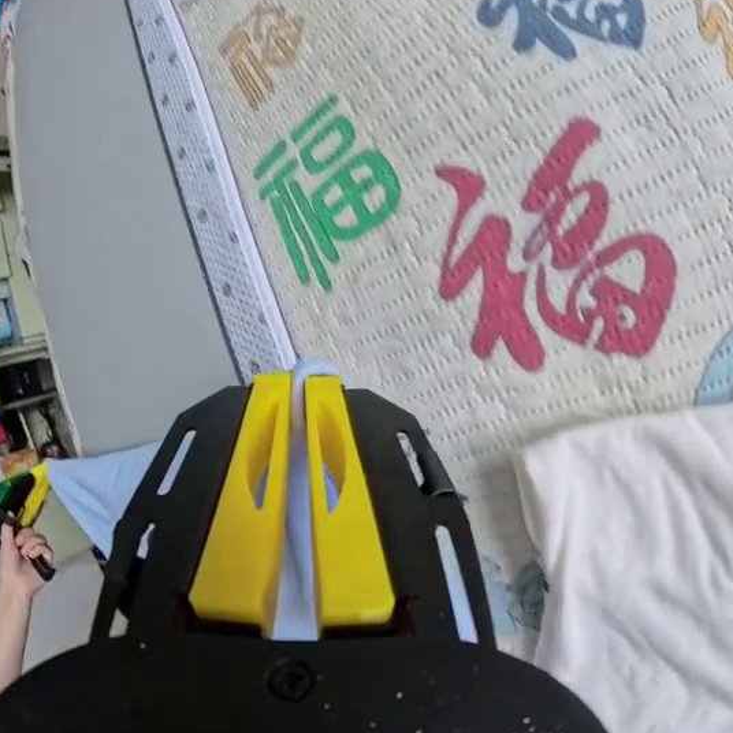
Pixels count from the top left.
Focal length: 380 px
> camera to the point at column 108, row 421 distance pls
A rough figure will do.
0.48 metres
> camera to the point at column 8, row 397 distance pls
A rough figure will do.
1.71 metres
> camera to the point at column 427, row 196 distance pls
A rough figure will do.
0.23 metres
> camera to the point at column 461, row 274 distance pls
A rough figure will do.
0.24 metres
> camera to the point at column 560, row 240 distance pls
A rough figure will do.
0.20 metres
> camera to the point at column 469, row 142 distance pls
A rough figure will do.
0.21 metres
